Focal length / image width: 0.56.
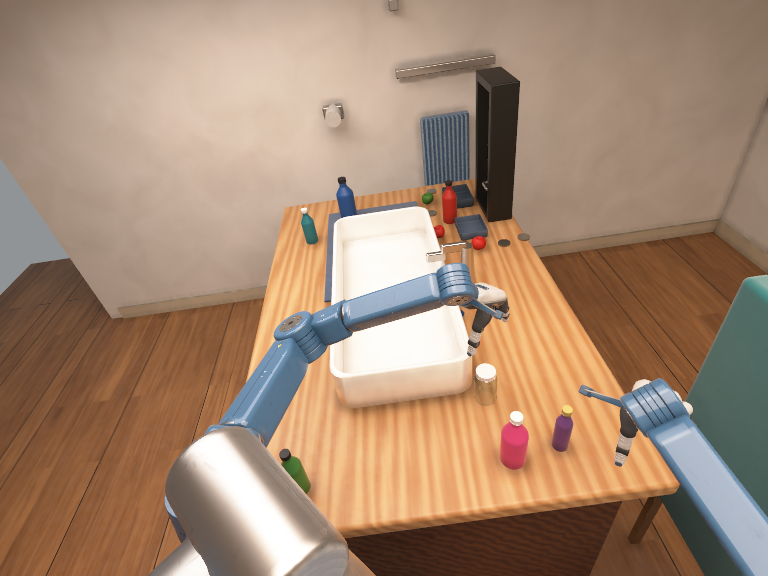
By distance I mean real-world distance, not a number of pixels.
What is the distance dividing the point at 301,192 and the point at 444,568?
2.298m

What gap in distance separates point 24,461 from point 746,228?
490.0 centimetres

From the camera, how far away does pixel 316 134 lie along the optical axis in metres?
2.732

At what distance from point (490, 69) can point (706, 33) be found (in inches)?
61.54

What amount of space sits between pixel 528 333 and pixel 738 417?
624mm

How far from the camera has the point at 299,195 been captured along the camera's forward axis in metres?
2.975

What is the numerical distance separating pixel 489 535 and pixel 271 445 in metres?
0.745

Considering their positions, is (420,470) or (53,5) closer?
(420,470)

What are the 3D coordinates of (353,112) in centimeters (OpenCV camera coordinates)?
(-18.5, -106.7, 266.7)

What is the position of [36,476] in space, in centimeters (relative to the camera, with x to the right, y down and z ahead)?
(-194.1, 105.3, 244.9)

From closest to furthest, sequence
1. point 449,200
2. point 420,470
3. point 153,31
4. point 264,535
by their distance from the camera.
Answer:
1. point 264,535
2. point 420,470
3. point 449,200
4. point 153,31

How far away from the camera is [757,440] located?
1.078 m

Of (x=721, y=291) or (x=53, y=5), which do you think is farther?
(x=721, y=291)

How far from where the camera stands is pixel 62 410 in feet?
9.217

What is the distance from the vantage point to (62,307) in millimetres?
3722

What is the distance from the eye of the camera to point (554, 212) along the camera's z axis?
126.19 inches

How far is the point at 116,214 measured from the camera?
9.716ft

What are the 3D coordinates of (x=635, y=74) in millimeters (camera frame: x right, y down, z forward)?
(1521, -1291, 2652)

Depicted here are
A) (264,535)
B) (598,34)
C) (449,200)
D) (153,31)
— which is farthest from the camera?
(598,34)

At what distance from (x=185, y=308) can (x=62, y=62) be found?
177.2cm

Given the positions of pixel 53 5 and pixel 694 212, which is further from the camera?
pixel 694 212

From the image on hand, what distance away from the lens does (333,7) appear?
2.328m

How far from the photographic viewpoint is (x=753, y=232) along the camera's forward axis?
305.7 cm
